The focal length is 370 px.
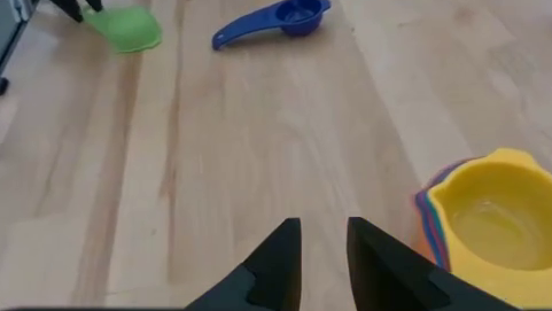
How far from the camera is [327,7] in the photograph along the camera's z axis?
388 mm

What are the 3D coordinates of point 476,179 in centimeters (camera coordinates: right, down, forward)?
(10.8, 1.3, 19.6)

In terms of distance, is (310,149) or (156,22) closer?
(310,149)

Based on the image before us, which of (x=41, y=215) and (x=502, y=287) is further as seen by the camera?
(x=41, y=215)

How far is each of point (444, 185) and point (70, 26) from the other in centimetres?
51.3

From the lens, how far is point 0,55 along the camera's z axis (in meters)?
0.486

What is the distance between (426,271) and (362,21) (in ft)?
1.229

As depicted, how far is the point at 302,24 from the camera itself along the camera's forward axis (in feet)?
1.257

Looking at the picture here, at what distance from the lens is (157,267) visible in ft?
0.857

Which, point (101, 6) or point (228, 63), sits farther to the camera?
point (101, 6)

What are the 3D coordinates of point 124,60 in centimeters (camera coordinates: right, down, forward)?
(-17.2, -10.8, 43.0)

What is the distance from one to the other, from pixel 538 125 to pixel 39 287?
39.2 centimetres

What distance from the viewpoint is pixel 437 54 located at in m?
0.348

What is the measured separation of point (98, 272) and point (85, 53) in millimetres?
298

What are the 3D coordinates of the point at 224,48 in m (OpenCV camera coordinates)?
(-0.056, -0.116, 0.411)

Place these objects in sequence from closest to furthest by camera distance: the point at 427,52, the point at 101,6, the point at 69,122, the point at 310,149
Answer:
the point at 310,149
the point at 427,52
the point at 69,122
the point at 101,6

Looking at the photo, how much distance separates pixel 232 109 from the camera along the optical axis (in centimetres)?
34.8

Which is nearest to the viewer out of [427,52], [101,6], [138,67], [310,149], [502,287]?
[502,287]

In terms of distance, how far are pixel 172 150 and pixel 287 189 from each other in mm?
113

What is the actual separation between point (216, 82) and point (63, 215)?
0.597 ft

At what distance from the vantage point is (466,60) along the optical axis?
336mm

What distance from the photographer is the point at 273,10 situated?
0.397 metres

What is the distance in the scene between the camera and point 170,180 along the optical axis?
1.013ft
